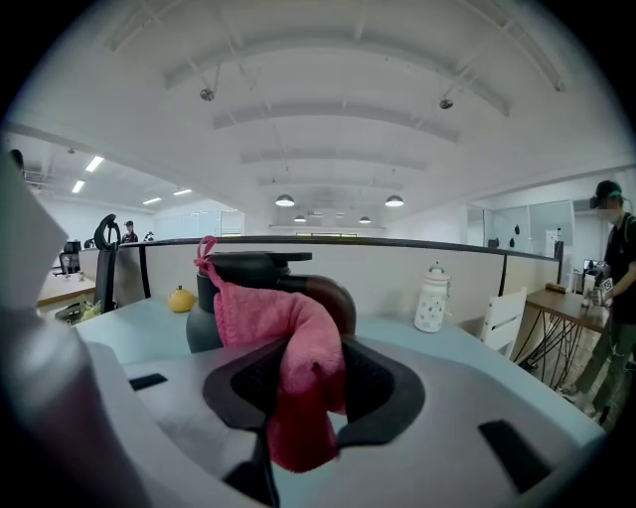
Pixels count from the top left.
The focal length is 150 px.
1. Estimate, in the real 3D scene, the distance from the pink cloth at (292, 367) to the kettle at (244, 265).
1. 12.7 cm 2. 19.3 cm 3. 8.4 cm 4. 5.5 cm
3. 8.4 cm
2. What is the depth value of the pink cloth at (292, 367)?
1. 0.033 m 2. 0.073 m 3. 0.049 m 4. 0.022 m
2. 0.073 m
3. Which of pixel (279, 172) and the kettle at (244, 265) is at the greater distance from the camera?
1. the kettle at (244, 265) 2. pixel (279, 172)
2. pixel (279, 172)
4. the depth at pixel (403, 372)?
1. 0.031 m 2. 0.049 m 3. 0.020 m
2. 0.049 m
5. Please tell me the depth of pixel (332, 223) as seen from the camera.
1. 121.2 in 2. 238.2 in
2. 238.2 in
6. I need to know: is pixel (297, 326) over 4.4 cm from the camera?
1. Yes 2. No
1. Yes
